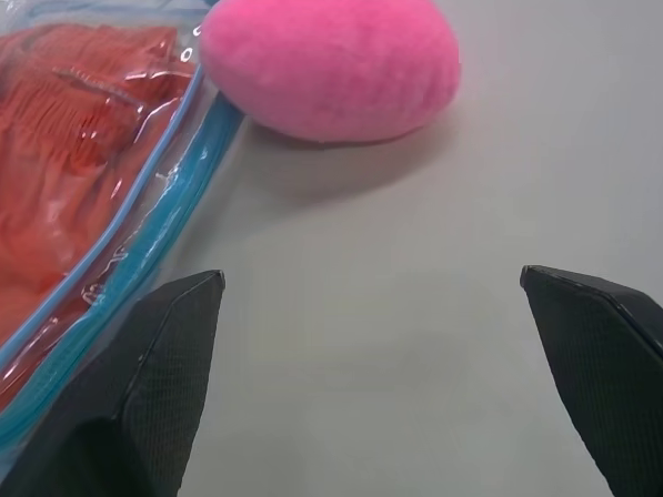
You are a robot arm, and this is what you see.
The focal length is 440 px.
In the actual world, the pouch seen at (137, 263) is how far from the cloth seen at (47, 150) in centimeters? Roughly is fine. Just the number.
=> 6
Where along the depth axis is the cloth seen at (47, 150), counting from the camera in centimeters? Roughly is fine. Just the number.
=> 16
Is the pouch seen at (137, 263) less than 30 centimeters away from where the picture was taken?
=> yes
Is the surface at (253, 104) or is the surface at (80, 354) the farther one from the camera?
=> surface at (253, 104)
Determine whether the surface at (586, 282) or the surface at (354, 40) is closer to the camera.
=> surface at (586, 282)
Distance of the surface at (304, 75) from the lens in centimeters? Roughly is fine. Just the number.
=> 15
